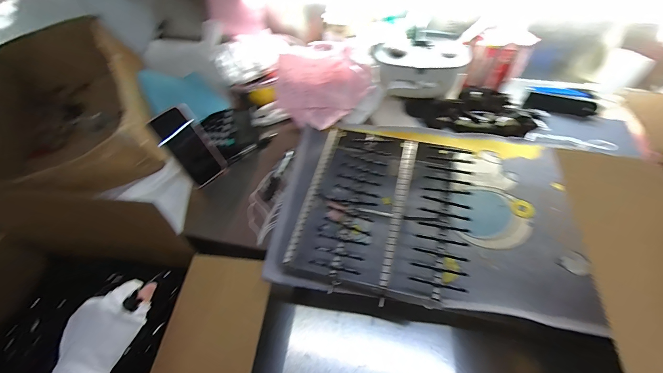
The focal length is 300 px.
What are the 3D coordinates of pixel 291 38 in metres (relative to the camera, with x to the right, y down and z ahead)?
(-0.113, -0.421, 0.853)

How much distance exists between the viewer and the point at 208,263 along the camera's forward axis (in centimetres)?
54.4

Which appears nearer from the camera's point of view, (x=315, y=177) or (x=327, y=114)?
(x=315, y=177)

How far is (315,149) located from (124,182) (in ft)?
1.251

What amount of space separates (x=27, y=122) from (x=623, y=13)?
1417mm

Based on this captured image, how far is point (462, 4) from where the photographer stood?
2.379 ft

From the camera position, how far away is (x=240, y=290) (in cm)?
54.2

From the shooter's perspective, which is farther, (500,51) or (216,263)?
(500,51)

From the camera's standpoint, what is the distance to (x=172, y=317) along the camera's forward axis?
503 millimetres

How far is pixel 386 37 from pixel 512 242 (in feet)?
1.787

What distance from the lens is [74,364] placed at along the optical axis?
1.135 feet

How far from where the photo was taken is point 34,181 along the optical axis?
19.76 inches

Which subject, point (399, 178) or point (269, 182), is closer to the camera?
point (399, 178)

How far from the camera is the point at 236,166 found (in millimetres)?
671

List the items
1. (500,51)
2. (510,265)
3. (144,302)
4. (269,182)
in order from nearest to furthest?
(144,302), (510,265), (269,182), (500,51)

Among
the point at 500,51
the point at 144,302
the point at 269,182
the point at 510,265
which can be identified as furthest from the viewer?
the point at 500,51

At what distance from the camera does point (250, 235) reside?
570 millimetres

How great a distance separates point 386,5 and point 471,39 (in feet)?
0.720

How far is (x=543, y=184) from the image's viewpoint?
595 millimetres

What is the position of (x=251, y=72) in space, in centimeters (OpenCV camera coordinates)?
(-19.3, -27.5, 72.9)

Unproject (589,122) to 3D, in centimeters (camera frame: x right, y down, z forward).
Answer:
(60.4, -15.1, 70.4)

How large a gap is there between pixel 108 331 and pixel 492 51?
869 millimetres

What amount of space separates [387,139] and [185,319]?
0.493 meters
